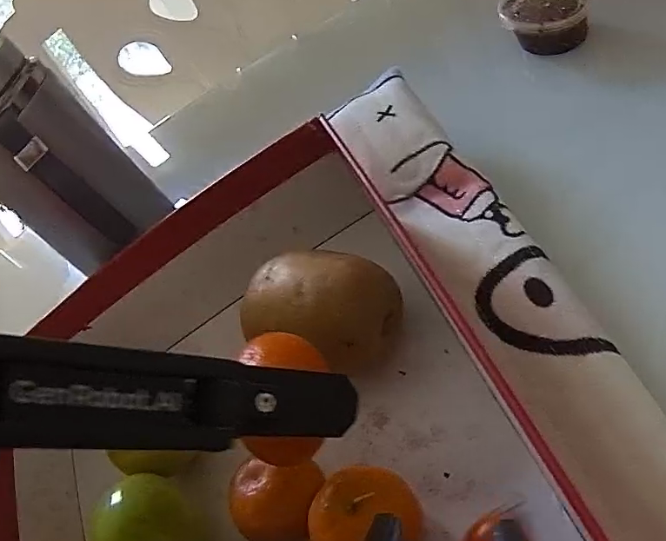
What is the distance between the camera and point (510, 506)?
0.675 feet

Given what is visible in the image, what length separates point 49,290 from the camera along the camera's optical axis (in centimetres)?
48.8

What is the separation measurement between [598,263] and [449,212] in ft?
0.233

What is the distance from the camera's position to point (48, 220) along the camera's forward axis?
372 millimetres

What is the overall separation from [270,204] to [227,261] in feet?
0.118

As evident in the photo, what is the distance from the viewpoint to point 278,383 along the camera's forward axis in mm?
143

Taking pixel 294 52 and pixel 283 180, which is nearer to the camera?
pixel 283 180

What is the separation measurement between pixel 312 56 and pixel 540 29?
0.644 ft

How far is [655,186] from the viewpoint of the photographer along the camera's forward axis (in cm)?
28.3

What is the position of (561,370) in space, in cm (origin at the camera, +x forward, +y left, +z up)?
(22.5, -8.3, -3.6)

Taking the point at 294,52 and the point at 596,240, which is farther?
the point at 294,52

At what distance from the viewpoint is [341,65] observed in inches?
18.45

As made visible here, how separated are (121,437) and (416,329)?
0.171m

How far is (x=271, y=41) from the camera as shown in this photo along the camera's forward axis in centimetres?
62.2

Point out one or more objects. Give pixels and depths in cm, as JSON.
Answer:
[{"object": "grey metal flask", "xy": [36, 135], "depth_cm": 33.6}, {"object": "shiny green apple-like fruit", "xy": [145, 531], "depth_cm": 22.5}]

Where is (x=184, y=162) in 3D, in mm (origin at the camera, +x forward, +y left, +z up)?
(484, 114, 84)

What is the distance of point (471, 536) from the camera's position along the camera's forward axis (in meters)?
0.198

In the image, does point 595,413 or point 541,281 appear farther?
point 541,281
